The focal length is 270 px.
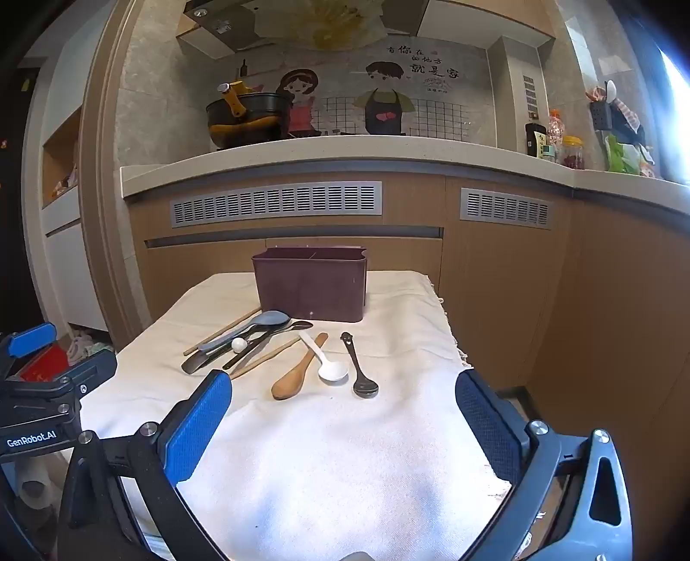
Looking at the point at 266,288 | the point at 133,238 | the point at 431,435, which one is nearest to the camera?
the point at 431,435

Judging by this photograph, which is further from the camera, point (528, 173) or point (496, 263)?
point (496, 263)

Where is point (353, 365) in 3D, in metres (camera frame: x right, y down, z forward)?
(0.012, 0.090, 0.323)

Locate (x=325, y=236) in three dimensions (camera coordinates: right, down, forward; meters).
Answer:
(-0.044, -0.135, 0.628)

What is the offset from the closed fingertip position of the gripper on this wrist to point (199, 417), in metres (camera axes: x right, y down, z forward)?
(-0.054, 0.009, -0.050)

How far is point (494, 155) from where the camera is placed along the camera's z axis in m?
0.48

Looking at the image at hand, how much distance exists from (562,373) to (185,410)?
0.87 m

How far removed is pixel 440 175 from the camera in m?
0.54

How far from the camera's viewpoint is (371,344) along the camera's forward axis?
0.36 metres

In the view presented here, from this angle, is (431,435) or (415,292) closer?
(431,435)

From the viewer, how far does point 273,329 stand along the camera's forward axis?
0.40 meters

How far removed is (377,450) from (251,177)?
2.022 ft

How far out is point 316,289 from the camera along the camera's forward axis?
0.41m

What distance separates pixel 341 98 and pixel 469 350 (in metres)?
1.10

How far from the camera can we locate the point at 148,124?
23.80 inches

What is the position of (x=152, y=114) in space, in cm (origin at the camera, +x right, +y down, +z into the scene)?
(-69.1, -64.4, 60.2)

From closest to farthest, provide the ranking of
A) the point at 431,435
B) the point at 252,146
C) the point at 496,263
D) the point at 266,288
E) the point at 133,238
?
the point at 431,435, the point at 266,288, the point at 252,146, the point at 496,263, the point at 133,238

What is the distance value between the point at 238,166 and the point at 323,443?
0.59m

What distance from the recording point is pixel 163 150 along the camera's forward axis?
0.73m

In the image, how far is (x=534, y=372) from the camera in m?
0.71

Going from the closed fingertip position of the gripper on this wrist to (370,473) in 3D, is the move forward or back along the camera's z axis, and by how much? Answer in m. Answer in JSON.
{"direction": "forward", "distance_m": 0.055}

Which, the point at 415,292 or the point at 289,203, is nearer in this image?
the point at 415,292

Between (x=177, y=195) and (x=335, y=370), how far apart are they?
650 mm

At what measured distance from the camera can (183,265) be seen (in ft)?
2.24

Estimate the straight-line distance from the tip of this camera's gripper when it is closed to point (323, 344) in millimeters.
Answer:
244

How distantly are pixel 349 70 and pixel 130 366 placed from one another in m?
1.28

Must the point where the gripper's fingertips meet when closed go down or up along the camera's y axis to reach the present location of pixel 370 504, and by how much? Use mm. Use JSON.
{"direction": "down", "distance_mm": 125}
